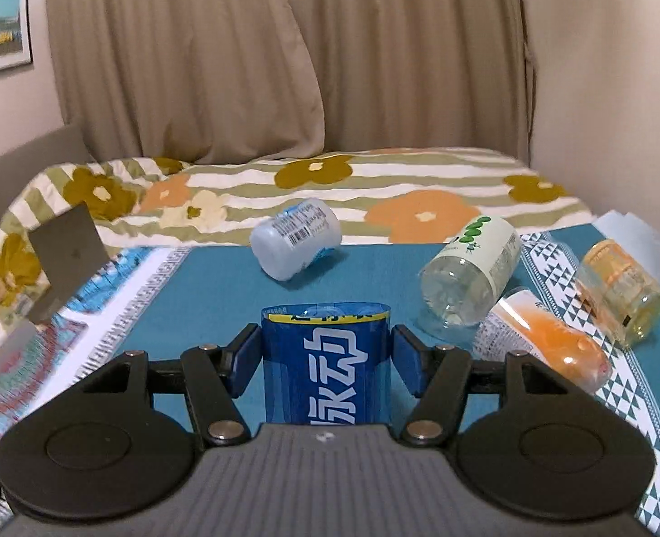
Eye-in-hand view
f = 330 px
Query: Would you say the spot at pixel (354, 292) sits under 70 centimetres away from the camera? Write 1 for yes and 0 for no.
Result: 1
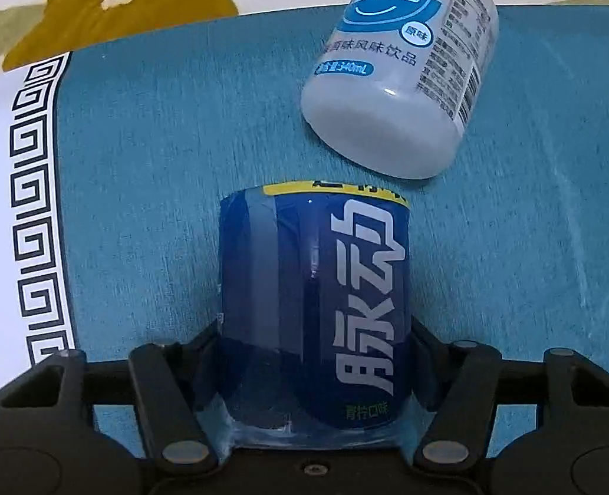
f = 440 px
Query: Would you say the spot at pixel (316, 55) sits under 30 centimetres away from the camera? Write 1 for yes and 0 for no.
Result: 1
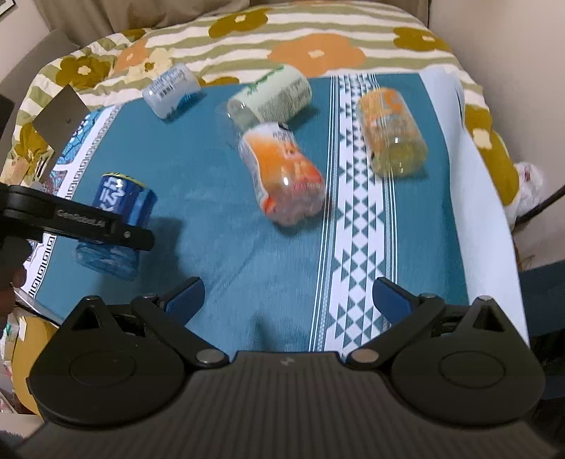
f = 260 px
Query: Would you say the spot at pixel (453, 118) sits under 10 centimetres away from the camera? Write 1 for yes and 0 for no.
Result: 0
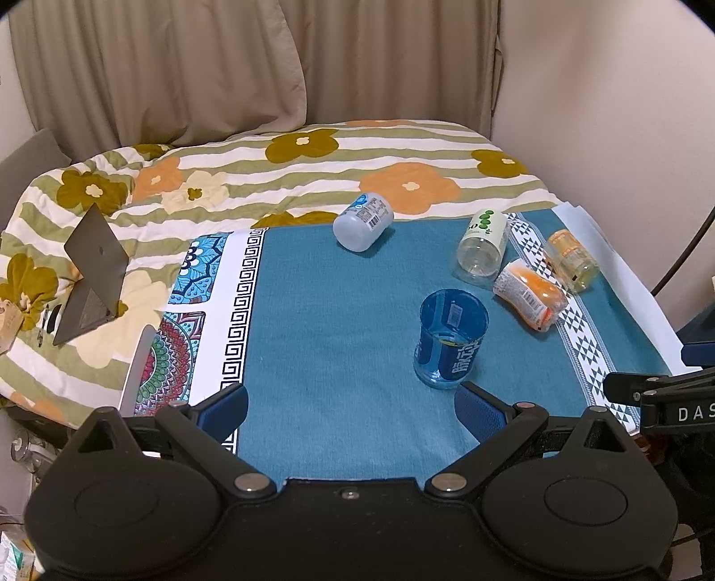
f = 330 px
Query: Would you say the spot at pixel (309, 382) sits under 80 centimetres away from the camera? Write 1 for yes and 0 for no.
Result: 1
